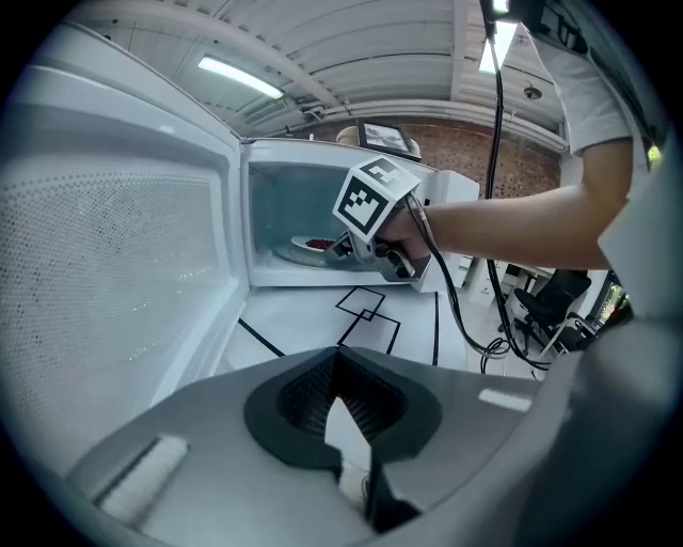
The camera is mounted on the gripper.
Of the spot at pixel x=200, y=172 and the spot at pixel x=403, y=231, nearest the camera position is the spot at pixel x=200, y=172.
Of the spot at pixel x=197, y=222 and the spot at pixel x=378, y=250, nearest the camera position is the spot at pixel x=197, y=222.
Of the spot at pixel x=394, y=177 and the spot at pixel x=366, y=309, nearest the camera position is the spot at pixel x=394, y=177.
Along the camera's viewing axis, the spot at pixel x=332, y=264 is 12.5 inches out.
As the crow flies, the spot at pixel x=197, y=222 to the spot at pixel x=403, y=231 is 9.0 inches.
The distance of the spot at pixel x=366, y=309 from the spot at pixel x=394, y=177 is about 8.5 inches.
